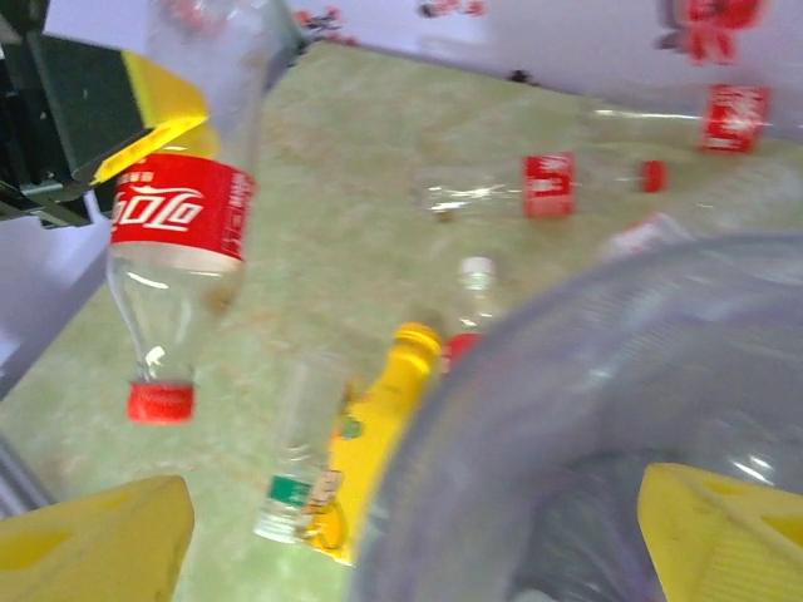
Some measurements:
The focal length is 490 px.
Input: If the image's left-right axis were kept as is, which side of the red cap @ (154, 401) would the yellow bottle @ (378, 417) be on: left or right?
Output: Right
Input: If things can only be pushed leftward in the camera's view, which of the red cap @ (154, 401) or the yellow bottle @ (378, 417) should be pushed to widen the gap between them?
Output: The red cap
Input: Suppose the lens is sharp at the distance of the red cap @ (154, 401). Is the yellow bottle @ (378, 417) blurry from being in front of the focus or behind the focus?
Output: Behind the focus
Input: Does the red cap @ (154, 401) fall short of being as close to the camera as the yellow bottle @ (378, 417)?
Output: No
